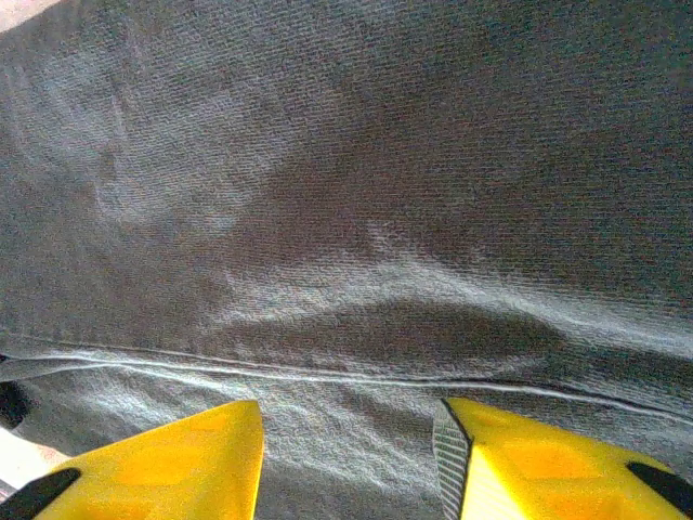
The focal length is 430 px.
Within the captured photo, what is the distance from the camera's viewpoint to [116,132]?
0.453 ft

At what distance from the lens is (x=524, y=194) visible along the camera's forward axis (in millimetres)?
88

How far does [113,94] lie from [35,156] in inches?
2.39

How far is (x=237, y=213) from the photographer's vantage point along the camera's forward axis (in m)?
0.13

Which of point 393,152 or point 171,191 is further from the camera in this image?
point 171,191

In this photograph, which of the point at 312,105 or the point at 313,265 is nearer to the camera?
the point at 312,105

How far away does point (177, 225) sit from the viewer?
14.5 centimetres

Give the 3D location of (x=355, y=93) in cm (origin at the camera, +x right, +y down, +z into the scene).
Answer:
(0.3, -3.8, 9.5)

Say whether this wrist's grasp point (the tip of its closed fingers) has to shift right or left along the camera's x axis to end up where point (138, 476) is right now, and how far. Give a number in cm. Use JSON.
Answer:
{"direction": "left", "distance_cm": 3.5}

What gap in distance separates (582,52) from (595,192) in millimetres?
26

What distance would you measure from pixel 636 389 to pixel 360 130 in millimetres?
87

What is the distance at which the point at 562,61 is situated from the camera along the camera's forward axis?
7.5cm

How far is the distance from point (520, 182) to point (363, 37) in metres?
0.04

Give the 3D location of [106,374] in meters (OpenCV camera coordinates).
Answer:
(-0.125, 0.060, 0.225)

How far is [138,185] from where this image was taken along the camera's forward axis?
145mm

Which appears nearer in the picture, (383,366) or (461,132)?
(461,132)

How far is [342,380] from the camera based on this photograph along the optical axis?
5.45 inches

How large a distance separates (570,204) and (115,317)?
0.16 metres

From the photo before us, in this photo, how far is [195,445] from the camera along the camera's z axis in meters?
0.07

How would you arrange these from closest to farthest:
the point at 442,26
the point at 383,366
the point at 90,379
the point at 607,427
the point at 442,26 < the point at 607,427 < the point at 383,366 < the point at 90,379

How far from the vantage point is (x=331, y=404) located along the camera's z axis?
0.15 metres

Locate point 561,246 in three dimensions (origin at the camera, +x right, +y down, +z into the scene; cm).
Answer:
(4.7, -0.3, 9.0)

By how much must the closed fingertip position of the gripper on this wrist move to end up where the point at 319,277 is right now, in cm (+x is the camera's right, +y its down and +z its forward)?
(-0.8, -3.0, 3.2)

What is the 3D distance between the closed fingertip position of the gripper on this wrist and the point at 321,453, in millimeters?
84

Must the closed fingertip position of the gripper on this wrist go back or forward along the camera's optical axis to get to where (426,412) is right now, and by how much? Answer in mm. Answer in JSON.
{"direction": "forward", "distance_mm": 37}

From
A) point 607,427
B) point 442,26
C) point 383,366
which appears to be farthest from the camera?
point 383,366

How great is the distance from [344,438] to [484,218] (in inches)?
3.93
